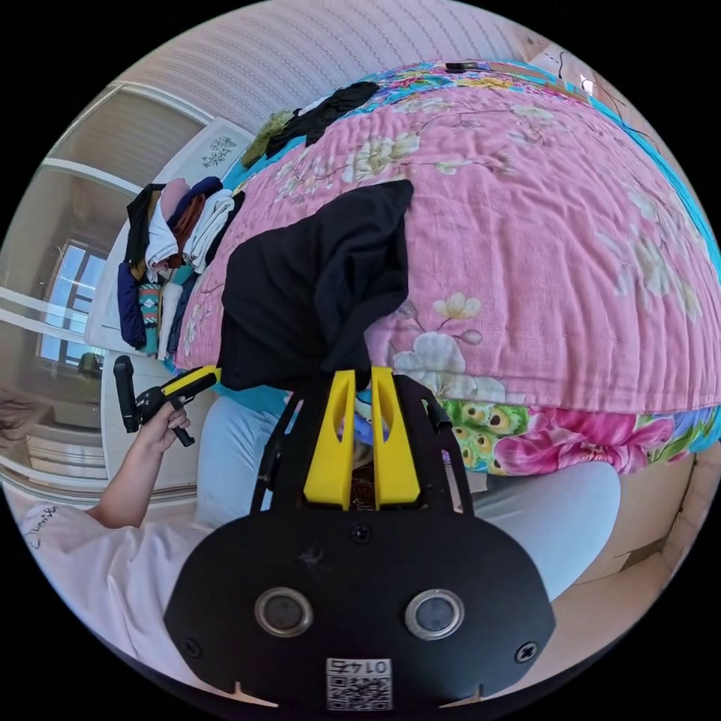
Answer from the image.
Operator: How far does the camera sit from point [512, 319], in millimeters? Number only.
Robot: 193
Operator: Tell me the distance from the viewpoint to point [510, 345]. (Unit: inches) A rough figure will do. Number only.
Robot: 8
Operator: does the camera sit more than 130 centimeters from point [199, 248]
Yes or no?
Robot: no
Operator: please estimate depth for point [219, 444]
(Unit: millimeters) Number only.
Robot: 460
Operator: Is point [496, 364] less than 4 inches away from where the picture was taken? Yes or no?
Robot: no
